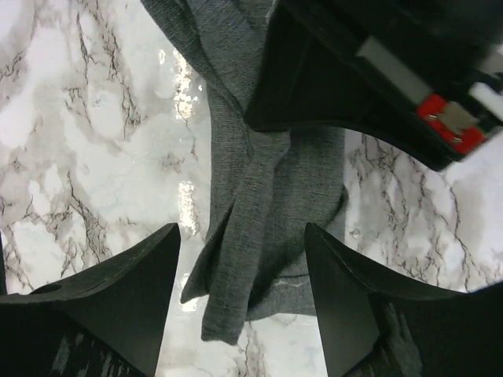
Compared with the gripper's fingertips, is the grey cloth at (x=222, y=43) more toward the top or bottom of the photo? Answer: top
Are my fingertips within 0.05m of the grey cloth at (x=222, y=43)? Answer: no
